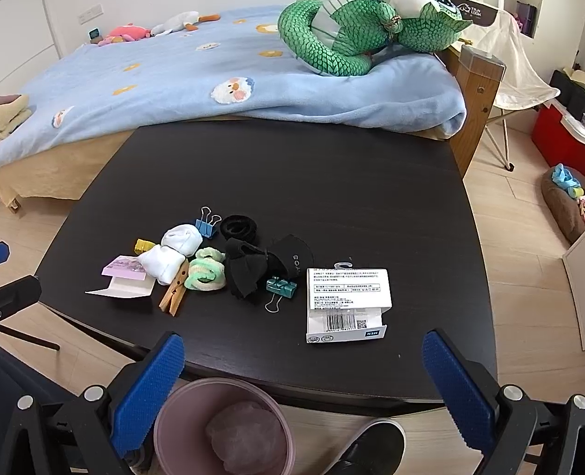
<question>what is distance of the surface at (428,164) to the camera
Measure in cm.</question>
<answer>Approximately 37.4 cm.</answer>
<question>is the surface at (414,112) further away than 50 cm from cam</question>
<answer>No.</answer>
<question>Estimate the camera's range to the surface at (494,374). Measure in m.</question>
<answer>0.192 m, roughly.</answer>
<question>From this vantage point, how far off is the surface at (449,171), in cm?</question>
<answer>36.5 cm.</answer>
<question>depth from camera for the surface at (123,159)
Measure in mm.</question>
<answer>It's about 431 mm away.</answer>
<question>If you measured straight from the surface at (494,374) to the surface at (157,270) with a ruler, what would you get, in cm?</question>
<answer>Close to 34.1 cm.</answer>
